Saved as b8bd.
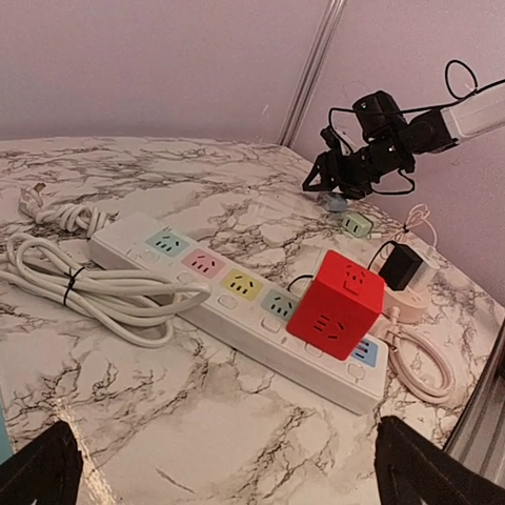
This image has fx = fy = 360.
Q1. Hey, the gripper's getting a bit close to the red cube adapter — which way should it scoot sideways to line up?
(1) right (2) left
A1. 1

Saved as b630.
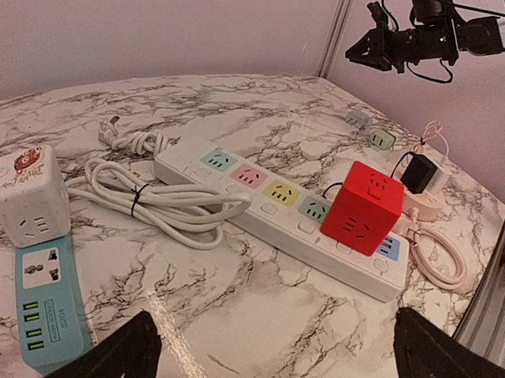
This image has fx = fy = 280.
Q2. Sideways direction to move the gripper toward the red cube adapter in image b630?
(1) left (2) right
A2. 2

